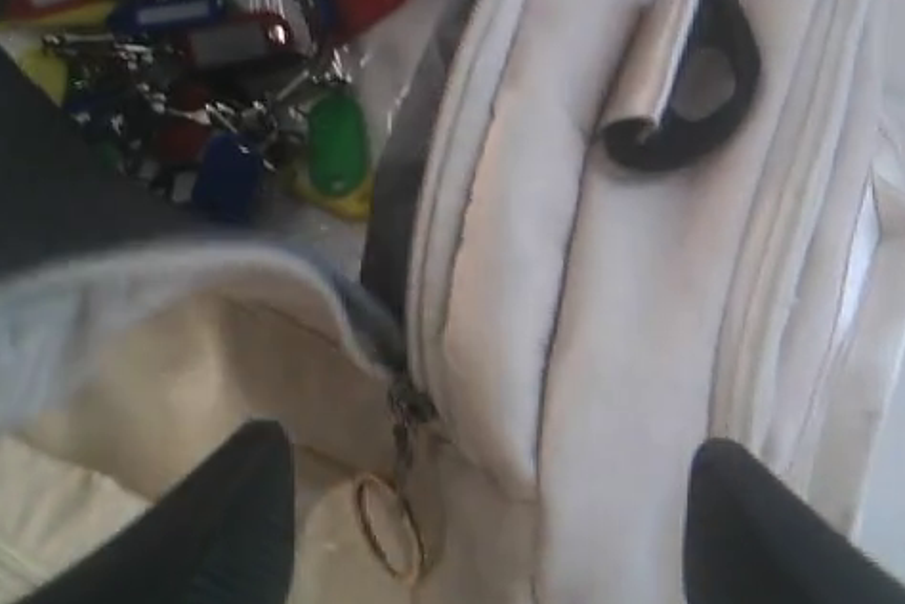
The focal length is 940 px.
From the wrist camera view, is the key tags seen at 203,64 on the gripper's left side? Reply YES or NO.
YES
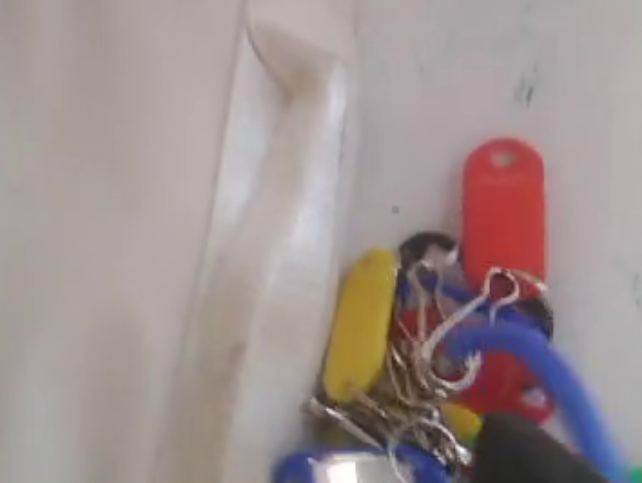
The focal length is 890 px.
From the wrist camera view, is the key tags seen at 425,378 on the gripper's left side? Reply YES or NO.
NO
